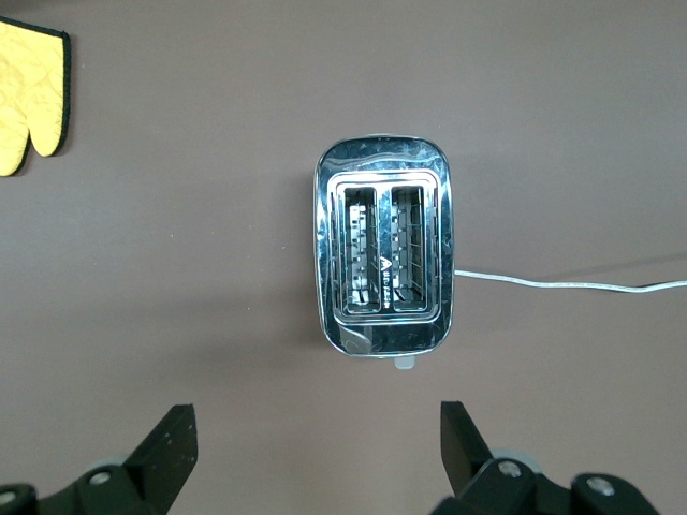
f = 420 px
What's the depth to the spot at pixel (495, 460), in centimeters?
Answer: That's 10.9 centimeters.
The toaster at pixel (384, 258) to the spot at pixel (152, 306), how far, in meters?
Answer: About 0.397 meters.
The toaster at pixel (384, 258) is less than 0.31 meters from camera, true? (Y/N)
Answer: N
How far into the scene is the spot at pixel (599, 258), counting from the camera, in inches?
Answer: Roughly 25.1 inches.
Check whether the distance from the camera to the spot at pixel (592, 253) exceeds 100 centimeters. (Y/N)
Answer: N
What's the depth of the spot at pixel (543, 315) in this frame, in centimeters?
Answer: The camera is 64.4 centimeters from the spot at pixel (543, 315).
